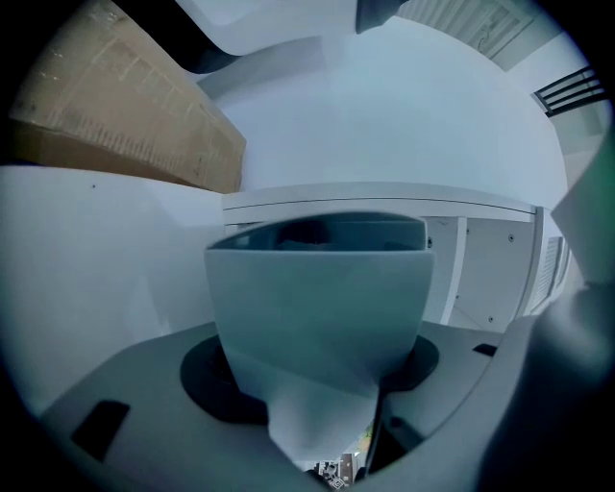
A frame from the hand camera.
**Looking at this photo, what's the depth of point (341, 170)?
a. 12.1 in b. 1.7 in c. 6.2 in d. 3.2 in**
a

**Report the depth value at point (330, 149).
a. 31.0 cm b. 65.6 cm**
a

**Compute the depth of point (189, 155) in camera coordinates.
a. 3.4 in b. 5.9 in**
b

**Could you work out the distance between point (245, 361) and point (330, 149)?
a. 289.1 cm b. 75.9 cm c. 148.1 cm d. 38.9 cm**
d

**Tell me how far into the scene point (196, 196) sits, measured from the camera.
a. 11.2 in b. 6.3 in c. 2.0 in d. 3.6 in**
d

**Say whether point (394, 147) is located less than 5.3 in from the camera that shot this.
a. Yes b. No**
b

